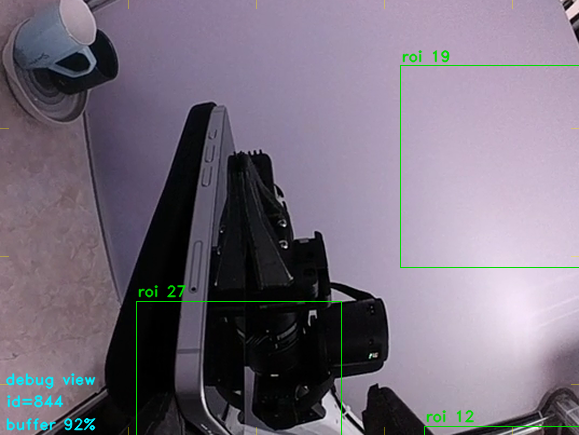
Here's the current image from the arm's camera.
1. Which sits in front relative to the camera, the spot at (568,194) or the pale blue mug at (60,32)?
The pale blue mug at (60,32).
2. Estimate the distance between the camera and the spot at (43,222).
0.444 metres.
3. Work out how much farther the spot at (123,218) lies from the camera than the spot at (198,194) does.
0.528 metres.
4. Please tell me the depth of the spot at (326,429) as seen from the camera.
0.355 metres.
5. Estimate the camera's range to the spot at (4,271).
0.357 metres.
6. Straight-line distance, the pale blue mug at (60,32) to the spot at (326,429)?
0.557 metres.
